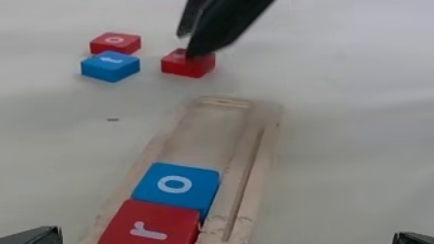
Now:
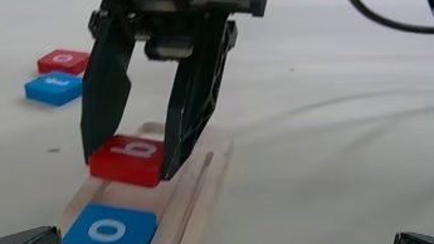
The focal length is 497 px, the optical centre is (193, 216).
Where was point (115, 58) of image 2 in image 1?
moved
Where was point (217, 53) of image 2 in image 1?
moved
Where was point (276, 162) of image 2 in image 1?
[329, 136]
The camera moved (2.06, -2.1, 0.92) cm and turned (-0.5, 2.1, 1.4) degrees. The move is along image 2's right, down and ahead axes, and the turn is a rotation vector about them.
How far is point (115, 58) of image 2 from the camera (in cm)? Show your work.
Match in image 1: it moved, so can't triangulate
Estimated depth ≈ 22.1 cm
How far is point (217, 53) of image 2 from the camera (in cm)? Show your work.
Match in image 1: it moved, so can't triangulate
Estimated depth ≈ 21.5 cm
